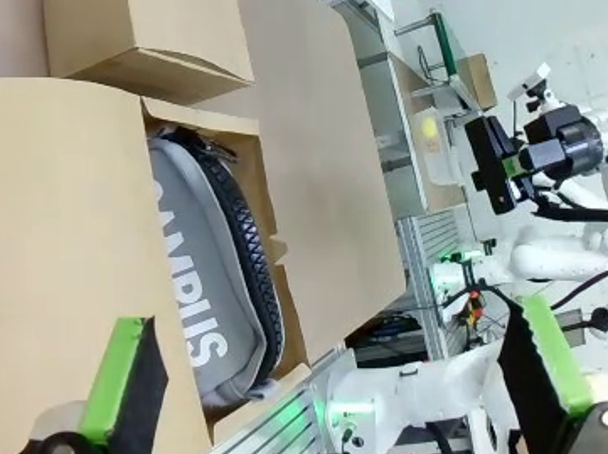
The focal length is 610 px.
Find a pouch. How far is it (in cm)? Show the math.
Location: (206, 276)
Endpoints: (186, 129), (251, 399)
Apparent size = √((251 − 186)² + (399 − 129)²) = 278 px
Physical size ≈ 21.3 cm
Distance = focal length × physical size / apparent size = 610 × 21.3 / 278 = 46.7 cm
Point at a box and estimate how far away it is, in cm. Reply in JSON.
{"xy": [2, 241], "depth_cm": 27.5}
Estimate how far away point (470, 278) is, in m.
2.096
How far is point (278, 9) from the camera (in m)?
0.919
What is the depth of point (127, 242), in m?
0.354
